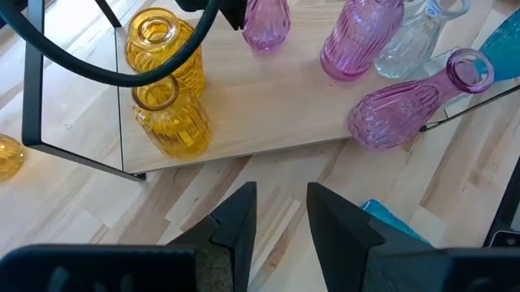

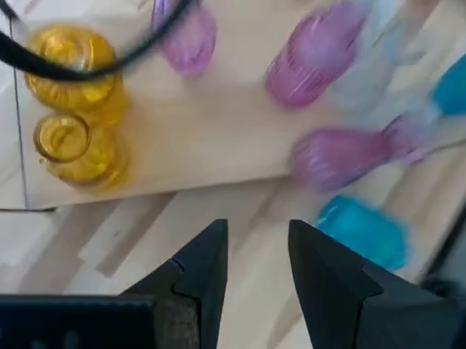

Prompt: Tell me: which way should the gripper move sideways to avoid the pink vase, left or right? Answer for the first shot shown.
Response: left

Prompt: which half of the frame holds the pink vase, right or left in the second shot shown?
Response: right

